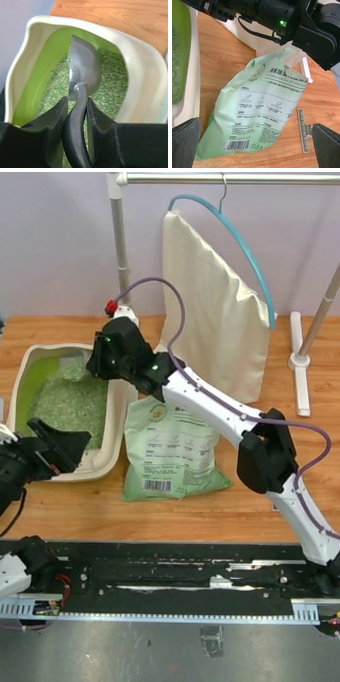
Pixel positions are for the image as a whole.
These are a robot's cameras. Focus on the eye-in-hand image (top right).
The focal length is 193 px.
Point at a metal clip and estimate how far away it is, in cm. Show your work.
Location: (304, 130)
Edge pixels: (303, 110), (308, 151)
Size in pixels = √((308 − 303)² + (151 − 110)²) = 41 px
Real size ≈ 14.5 cm
Depth = focal length × real size ÷ size in pixels = 193 × 14.5 ÷ 41 = 68.3 cm
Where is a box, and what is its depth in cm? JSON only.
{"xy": [189, 105], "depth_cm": 35.1}
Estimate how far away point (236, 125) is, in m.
0.396
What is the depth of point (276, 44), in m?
0.522
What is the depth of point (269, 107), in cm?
44.5
